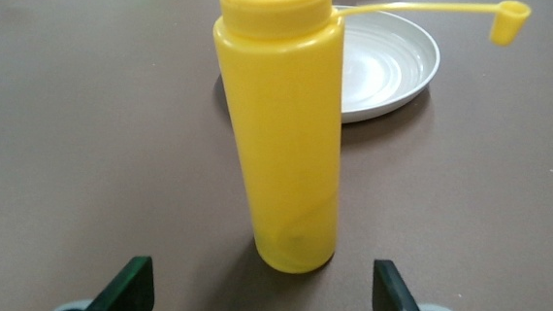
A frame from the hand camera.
In the gripper's frame of reference, is the yellow squeeze bottle at (279, 29) up or down from the jaws' axis, and how much?

Up by 9.6 cm.

